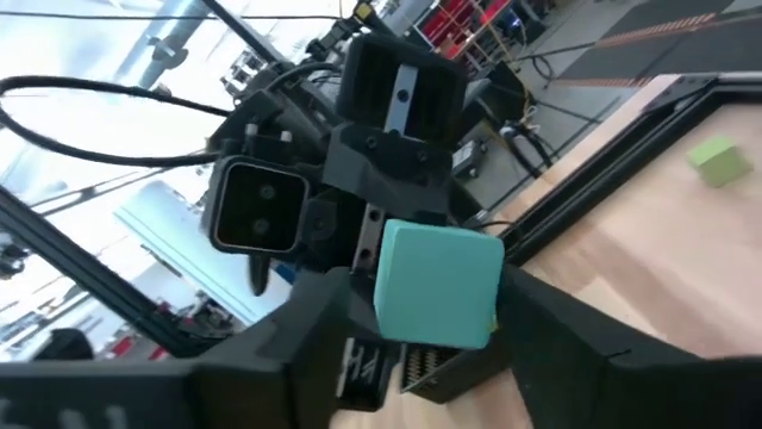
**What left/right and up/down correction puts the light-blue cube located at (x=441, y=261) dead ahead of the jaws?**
Just 4 mm right and 9 mm up.

